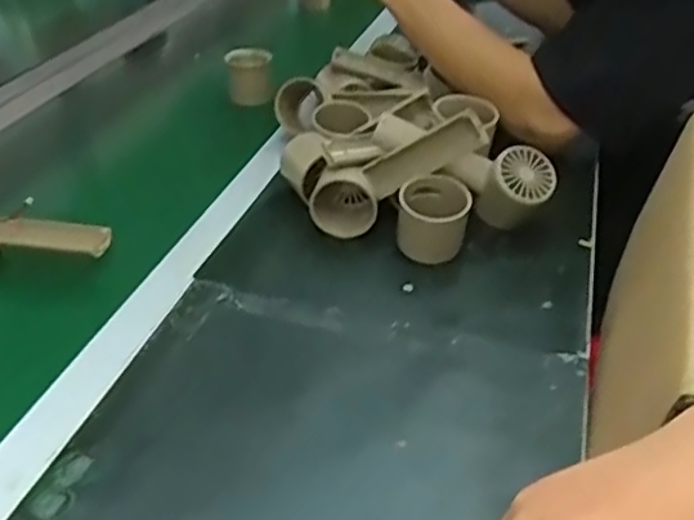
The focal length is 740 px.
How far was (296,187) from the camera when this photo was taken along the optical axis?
0.679 meters

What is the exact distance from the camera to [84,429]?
0.464 meters

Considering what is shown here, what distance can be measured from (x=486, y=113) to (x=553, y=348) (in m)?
0.220

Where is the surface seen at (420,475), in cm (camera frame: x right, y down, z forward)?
(4.3, 12.7, 44.0)

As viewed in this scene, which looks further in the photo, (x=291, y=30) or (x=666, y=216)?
(x=291, y=30)

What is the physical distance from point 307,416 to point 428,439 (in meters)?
0.078

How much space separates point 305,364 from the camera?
0.514 metres

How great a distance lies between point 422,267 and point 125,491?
0.297m

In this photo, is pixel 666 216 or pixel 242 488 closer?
pixel 242 488

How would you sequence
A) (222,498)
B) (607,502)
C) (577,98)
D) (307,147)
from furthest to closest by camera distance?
1. (577,98)
2. (307,147)
3. (222,498)
4. (607,502)

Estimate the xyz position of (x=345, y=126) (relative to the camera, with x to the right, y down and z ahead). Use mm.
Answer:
(-1, -137, 765)

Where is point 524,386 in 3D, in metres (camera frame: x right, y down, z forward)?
(0.121, 0.087, 0.509)

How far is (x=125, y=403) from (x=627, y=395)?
31.1cm

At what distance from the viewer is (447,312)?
0.575 meters

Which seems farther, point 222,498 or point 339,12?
point 339,12

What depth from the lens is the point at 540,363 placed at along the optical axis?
52.4cm

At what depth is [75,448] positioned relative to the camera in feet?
1.482

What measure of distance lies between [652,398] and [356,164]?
343mm

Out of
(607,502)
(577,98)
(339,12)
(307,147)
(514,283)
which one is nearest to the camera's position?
(607,502)

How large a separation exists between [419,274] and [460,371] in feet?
0.370

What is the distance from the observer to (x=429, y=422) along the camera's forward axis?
18.69 inches

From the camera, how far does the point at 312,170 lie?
665 mm

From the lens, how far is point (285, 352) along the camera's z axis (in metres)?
0.525
